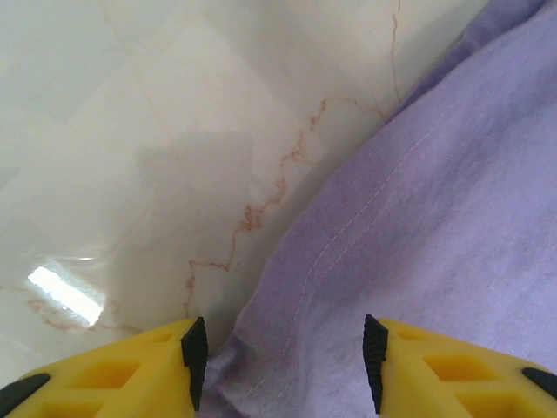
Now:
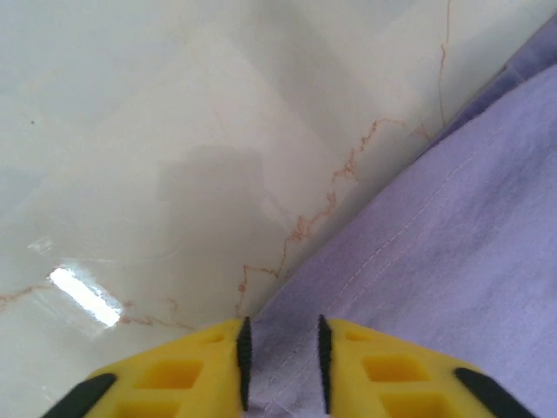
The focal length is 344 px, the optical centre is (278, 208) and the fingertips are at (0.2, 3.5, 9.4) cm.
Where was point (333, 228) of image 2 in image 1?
[285, 216]
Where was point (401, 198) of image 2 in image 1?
[355, 180]
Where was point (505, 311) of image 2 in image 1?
[468, 291]
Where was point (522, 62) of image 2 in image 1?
[479, 29]
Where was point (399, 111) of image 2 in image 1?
[350, 87]
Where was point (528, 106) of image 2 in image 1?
[486, 77]
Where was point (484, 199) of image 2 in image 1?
[443, 178]
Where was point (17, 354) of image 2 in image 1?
out of view
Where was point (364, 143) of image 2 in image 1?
[313, 123]
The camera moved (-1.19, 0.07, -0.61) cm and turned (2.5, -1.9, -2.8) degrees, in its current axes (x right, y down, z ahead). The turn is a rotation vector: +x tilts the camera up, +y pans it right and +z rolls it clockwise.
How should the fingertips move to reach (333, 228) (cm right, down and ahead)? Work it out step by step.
Same point in image 1: (285, 216)
Lens distortion: small
Corrected for the turn = (285, 216) rotated by (-2.5, 1.9, 2.8) degrees = (296, 232)
Disparity in x = 296 - 333 = -37 px
Pixels from centre = 296 - 278 = 18 px
Depth = (focal length × move right - pixels from centre × move ahead) / disparity = (344 × (-1.19) - 18 × (-0.61)) / (-37) = (-409.36 - (-10.98)) / (-37) = -398.38 / (-37) = 10.8 cm
Right of the camera = (x - centre x) × depth / focal length = (333 - 278) × 10.8 / 344 = 1.7 cm
Down from the camera = (y - centre y) × depth / focal length = (228 - 208) × 10.8 / 344 = 0.6 cm
From the fingertips = (right, down, depth) - fingertips = (1.7, 0.6, 10.8) - (0.2, 3.5, 9.4) = (1.5, -2.9, 1.4) cm
Between the fingers? no
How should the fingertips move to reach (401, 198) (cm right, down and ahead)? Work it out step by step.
Same point in image 1: (355, 180)
Lens distortion: small
Corrected for the turn = (355, 180) rotated by (-2.5, 1.9, 2.8) degrees = (368, 199)
Disparity in x = 368 - 401 = -33 px
Pixels from centre = 368 - 278 = 90 px
Depth = (focal length × move right - pixels from centre × move ahead) / disparity = (344 × (-1.19) - 90 × (-0.61)) / (-33) = (-409.36 - (-54.9)) / (-33) = -354.46 / (-33) = 10.7 cm
Right of the camera = (x - centre x) × depth / focal length = (401 - 278) × 10.7 / 344 = 3.8 cm
Down from the camera = (y - centre y) × depth / focal length = (198 - 208) × 10.7 / 344 = -0.3 cm
From the fingertips = (right, down, depth) - fingertips = (3.8, -0.3, 10.7) - (0.2, 3.5, 9.4) = (3.6, -3.8, 1.3) cm
Between the fingers? no
